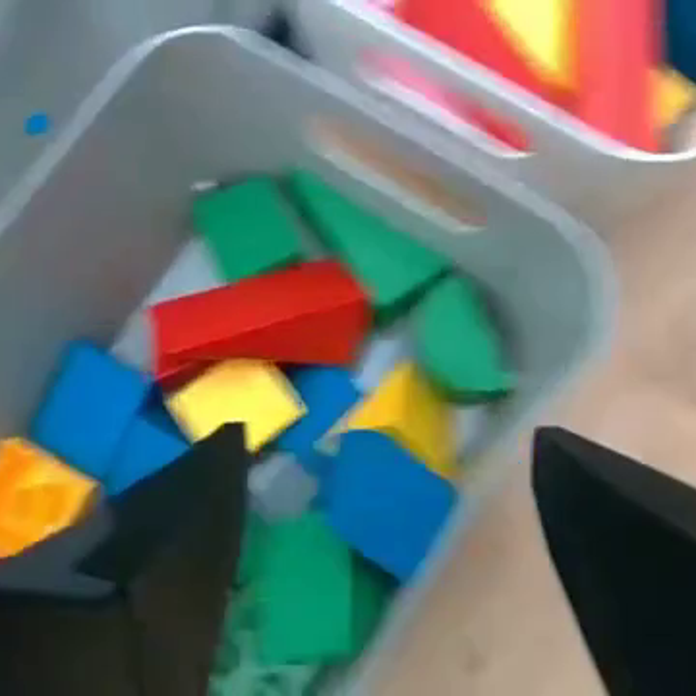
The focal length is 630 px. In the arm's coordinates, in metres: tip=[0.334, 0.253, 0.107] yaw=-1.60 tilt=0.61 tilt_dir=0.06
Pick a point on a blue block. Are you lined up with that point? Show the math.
Blue block: at (387, 507)
Spot straight below the gripper: (390, 483)
Offset right in the picture ≈ -0.001 m
Offset up in the picture ≈ -0.007 m
Picture right, in the arm's axes = (cos(yaw), sin(yaw)) = (cos(-1.60), sin(-1.60)) = (-0.029, -1.000)
Picture up, in the arm's axes = (-sin(yaw), cos(yaw)) = (1.000, -0.029)
Move = offset right × picture right + offset up × picture up = -0.001 × (-0.029, -1.000) + (-0.007) × (1.000, -0.029) = (-0.007, 0.001) m
New position = tip + move = (0.334, 0.253) + (-0.007, 0.001) = (0.327, 0.254) m
Distance to move = √((-0.007)² + 0.001²) = 0.007 m
Lined up (within 0.02 m)? 0.007 < 0.02, so yes
